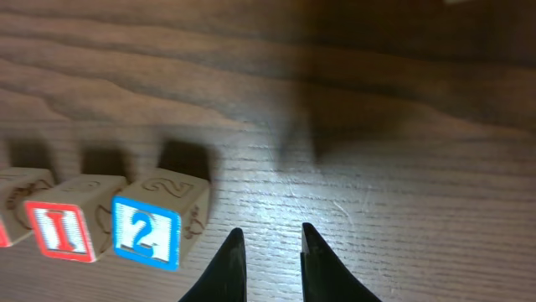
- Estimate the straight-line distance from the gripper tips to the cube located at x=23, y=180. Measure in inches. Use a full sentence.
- The distance from the fingertips to the cube located at x=23, y=180 is 5 in.
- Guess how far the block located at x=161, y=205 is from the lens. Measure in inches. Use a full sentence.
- The photo places the block located at x=161, y=205 at a depth of 4 in.
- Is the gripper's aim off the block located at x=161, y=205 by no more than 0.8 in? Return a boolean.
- false
